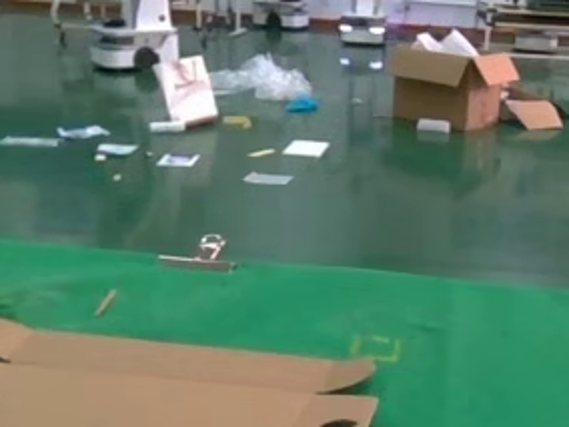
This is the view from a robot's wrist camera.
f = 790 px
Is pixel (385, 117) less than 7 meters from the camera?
Yes
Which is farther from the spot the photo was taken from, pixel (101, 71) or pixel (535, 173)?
pixel (101, 71)
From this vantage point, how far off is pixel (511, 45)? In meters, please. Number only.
5.60
